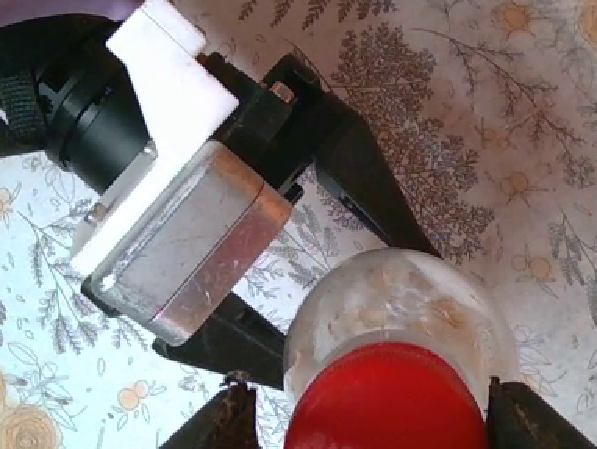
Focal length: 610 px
Input: Measure the straight-line distance from the surface at (511,39) to the surface at (407,19).
Output: 60 millimetres.
Input: What's the range from the camera to the surface at (171,22)?
Output: 134 millimetres.
Input: Camera-to-surface at (163,429) range?
Output: 349 millimetres.
Input: What's the camera's distance to the surface at (11,55)?
Output: 185 millimetres.
